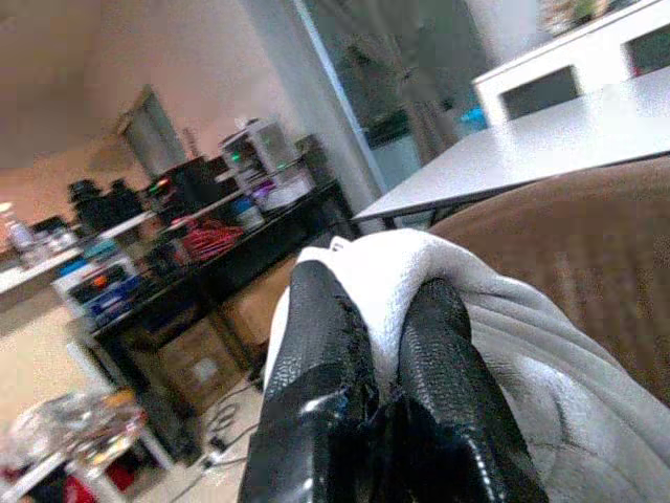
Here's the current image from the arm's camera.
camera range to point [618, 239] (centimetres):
57
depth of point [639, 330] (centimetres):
56
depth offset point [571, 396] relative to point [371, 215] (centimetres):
-101
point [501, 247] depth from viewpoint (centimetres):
68
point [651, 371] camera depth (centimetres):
55
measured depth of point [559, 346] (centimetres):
10
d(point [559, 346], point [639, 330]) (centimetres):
57
